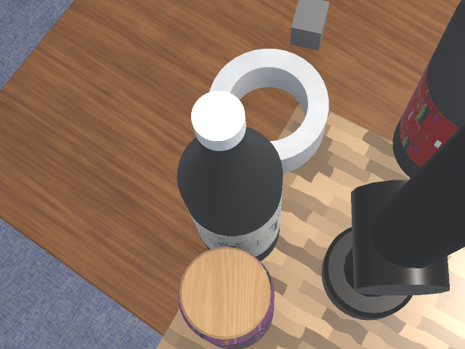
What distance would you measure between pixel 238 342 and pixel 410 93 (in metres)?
0.33

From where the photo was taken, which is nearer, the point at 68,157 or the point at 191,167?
the point at 191,167

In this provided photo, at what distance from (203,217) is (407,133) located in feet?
0.77

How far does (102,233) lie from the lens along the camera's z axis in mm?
675

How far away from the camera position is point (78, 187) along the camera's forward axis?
69.0 cm

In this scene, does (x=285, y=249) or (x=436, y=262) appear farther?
(x=285, y=249)

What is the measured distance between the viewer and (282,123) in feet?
2.29

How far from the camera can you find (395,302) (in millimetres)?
606

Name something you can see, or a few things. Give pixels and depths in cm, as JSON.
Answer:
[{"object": "jar", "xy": [227, 297], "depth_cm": 51.8}]

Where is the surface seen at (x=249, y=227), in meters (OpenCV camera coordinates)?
(0.012, 0.039, 0.497)

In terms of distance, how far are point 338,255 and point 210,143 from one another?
278 millimetres

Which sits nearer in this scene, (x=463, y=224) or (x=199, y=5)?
(x=463, y=224)

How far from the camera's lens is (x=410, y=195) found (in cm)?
36.9

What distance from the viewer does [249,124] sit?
2.294 ft

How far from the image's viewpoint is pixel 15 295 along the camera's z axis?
1300 millimetres

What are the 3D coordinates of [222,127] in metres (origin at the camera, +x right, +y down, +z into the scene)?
(-0.005, -0.026, 0.378)

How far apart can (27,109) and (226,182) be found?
0.35 meters

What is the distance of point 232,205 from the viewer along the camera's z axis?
0.46 metres
